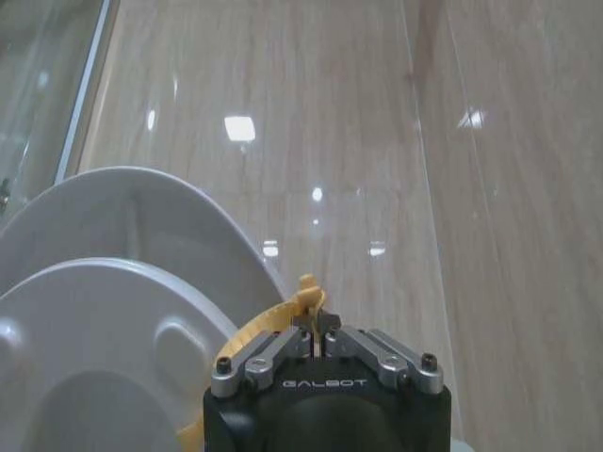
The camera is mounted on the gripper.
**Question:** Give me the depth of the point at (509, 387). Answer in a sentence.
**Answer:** Looking through the camera, the point at (509, 387) is about 0.469 metres away.

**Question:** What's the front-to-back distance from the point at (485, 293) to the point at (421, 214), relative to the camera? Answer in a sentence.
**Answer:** Along the viewing axis, the point at (421, 214) lies beyond the point at (485, 293) by 0.275 metres.

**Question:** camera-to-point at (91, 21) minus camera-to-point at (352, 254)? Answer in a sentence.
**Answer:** The camera's distance to the point at (91, 21) is greater than its distance to the point at (352, 254) by 0.283 metres.

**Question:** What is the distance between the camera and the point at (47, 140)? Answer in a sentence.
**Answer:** Seen from the camera, the point at (47, 140) lies at a depth of 0.923 metres.

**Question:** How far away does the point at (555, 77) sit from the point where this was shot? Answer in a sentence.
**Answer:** Relative to the camera, the point at (555, 77) sits at a depth of 0.368 metres.

